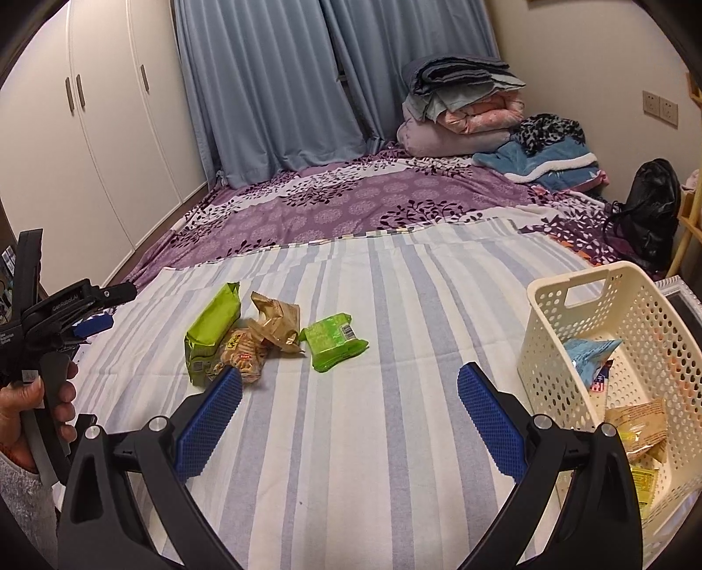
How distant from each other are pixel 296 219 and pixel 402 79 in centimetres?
112.0

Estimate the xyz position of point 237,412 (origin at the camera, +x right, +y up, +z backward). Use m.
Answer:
(-0.137, -0.150, -0.283)

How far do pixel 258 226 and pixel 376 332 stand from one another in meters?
0.74

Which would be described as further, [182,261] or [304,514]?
[182,261]

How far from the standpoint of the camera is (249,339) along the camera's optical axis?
1.096 feet

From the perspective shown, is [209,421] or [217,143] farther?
[217,143]

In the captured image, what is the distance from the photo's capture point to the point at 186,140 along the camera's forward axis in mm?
1141

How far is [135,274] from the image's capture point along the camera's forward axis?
818mm

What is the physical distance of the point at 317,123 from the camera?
4.136ft

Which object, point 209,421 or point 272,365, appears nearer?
point 209,421

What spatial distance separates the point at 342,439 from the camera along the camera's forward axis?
0.785 feet

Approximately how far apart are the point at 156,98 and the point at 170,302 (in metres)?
1.17

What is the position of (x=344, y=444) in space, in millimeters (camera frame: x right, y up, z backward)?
(-6, -153, -235)

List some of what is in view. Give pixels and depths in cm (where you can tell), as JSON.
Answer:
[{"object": "blue curtains", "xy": [272, 88], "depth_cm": 111.9}, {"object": "purple floral cover", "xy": [351, 202], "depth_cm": 92.6}, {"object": "cream perforated basket", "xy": [548, 333], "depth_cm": 16.8}, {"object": "blue packet", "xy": [588, 355]}, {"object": "small green packet", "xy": [334, 340], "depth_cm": 31.9}]

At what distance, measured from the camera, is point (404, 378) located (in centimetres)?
28.2

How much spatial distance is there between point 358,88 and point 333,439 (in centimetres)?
148.5

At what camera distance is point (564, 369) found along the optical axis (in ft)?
0.49

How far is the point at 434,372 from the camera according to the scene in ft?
0.91
